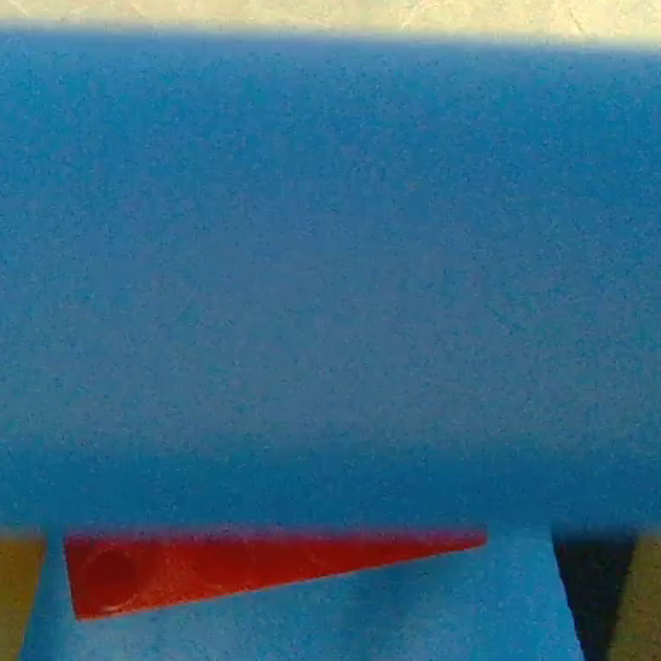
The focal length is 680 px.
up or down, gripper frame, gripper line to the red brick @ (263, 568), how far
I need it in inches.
Estimate: 0.5in down.

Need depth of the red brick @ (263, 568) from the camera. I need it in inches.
Looks like 3.9in.

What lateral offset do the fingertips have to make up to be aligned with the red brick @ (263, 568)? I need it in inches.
Should be 0.2in to the left.

